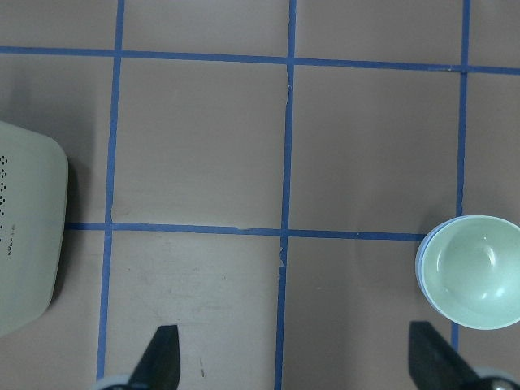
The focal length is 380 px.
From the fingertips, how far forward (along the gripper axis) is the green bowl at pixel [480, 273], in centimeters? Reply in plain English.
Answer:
Along where the gripper points, the separation between its tips and the green bowl at pixel [480, 273] is 34.1cm.
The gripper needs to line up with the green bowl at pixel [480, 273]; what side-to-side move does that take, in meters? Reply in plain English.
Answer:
Centering the tool tip on the green bowl at pixel [480, 273] calls for a sideways translation of 0.279m right.
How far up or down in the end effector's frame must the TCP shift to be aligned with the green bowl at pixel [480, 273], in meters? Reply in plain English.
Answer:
In gripper coordinates, the vertical correction needed to align with the green bowl at pixel [480, 273] is 0.085m down.
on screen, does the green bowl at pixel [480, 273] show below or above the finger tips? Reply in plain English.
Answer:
In the picture, the green bowl at pixel [480, 273] is above the finger tips.
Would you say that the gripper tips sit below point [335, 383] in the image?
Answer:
No.
